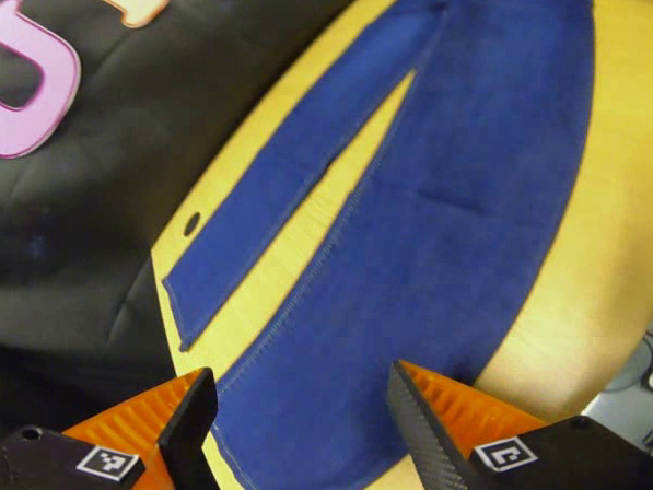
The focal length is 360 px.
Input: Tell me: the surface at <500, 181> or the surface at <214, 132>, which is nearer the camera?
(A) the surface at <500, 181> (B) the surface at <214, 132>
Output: A
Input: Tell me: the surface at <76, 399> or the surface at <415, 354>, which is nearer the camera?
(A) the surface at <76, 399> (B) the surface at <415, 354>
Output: B
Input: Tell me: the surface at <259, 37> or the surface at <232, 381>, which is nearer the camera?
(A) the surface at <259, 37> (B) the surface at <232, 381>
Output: B
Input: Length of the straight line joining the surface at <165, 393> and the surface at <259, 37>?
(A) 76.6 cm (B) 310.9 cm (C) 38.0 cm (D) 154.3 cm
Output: A
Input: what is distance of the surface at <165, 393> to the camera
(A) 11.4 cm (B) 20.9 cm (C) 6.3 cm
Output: A
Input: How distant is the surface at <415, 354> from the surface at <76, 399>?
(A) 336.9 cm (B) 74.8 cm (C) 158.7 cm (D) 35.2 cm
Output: B
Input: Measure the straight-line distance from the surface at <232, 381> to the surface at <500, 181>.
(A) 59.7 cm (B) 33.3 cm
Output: B
